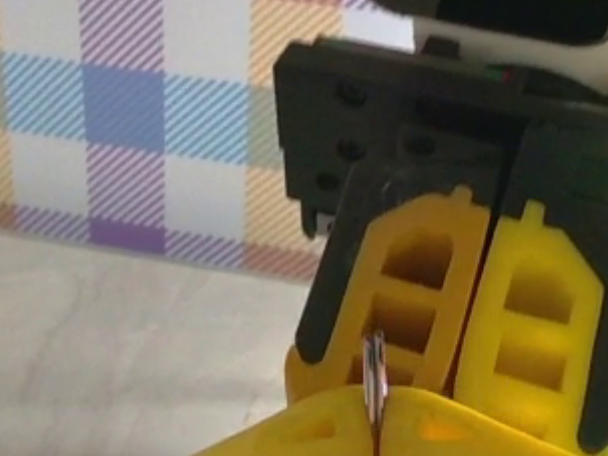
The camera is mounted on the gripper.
> Give me the depth of the point at x=512, y=248.
A. 6 centimetres
B. 13 centimetres
C. 28 centimetres
D. 3 centimetres
B. 13 centimetres
> What's the camera depth reading for the point at x=139, y=33?
A. 78 centimetres
B. 40 centimetres
C. 151 centimetres
A. 78 centimetres
> Say the depth of the point at x=520, y=121.
A. 29 centimetres
B. 7 centimetres
C. 59 centimetres
D. 14 centimetres
D. 14 centimetres
> Range to the point at x=265, y=302?
A. 35 centimetres
B. 17 centimetres
C. 74 centimetres
D. 8 centimetres
C. 74 centimetres
